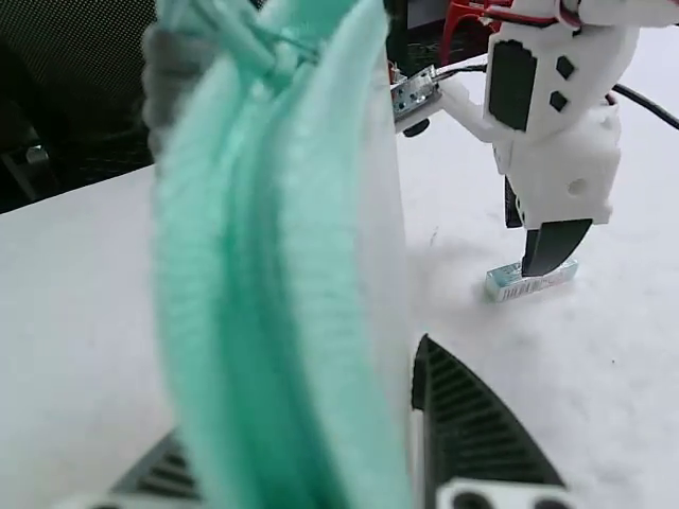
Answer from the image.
Input: At what distance from the camera does the pouch at (288,266) appear (inches)? Return JSON.
Output: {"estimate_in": 4.1}
Input: the camera and the spot at pixel (80,204) less than 40 inches apart? Return JSON.
Output: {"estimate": true}
Input: Is distance camera to the spot at pixel (242,182) smaller than 11 inches? Return JSON.
Output: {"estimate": true}
